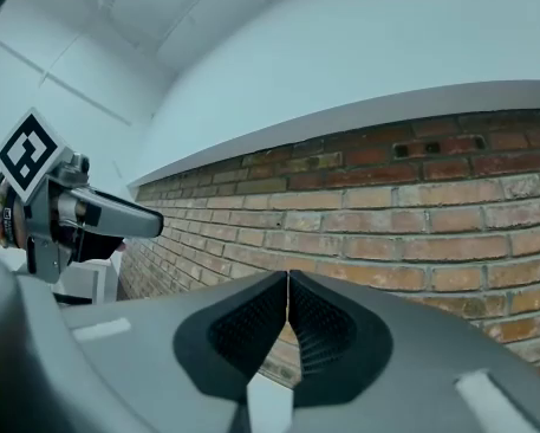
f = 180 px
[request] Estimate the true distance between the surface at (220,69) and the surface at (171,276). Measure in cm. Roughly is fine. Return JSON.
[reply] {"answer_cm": 120}
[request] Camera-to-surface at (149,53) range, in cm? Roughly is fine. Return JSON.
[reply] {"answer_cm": 161}
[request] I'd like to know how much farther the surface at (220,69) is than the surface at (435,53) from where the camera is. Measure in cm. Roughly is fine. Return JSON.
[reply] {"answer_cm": 68}
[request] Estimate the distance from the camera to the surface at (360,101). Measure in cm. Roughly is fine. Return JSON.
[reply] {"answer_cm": 29}
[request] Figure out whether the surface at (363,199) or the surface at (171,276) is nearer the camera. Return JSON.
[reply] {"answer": "surface at (363,199)"}
